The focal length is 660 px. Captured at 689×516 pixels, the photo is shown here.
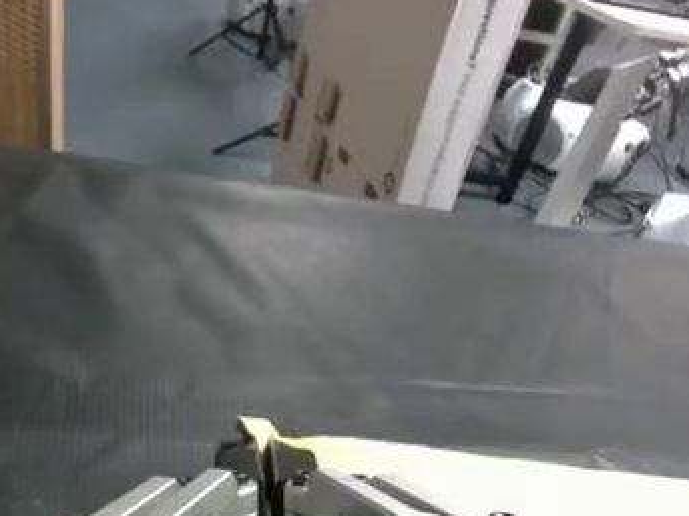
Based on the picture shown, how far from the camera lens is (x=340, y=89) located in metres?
1.460

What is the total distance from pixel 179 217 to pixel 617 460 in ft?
0.755

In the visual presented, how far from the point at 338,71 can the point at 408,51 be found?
33.9 cm

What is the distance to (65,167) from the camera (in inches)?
13.81

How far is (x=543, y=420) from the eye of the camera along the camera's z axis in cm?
29.1

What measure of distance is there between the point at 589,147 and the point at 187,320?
138.2cm

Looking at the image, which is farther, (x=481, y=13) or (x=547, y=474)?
(x=481, y=13)

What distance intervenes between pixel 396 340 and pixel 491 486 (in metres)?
0.075

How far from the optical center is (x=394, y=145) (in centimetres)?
119.5

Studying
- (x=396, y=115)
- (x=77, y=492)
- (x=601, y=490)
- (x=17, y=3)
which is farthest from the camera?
(x=396, y=115)

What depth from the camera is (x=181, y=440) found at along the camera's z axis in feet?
0.730

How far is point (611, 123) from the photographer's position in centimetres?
147.3

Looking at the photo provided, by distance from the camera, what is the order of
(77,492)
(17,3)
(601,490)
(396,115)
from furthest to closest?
(396,115)
(17,3)
(601,490)
(77,492)

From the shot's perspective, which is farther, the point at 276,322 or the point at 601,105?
the point at 601,105

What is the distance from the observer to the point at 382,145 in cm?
123.7

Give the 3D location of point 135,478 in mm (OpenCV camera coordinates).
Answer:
(-68, 72, 204)

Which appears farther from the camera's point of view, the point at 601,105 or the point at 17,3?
the point at 601,105

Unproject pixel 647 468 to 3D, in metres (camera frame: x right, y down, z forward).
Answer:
(0.122, 0.087, 0.286)

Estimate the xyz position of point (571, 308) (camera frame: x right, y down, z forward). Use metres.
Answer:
(0.119, 0.028, 0.376)

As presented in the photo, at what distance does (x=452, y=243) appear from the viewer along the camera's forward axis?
0.398m

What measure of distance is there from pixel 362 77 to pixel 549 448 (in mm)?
1149

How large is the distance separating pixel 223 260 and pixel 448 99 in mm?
855

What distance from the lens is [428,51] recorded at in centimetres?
109.1
